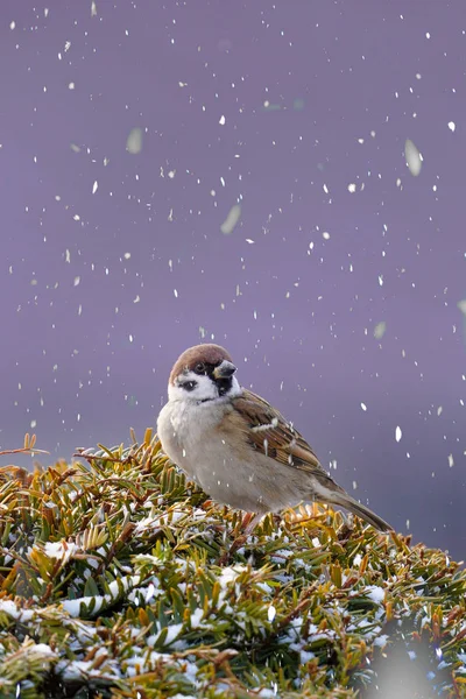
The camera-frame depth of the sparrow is 535 mm.
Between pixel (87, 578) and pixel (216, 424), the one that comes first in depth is pixel (87, 578).
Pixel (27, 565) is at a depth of 346 mm.
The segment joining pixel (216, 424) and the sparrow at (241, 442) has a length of 16 mm.
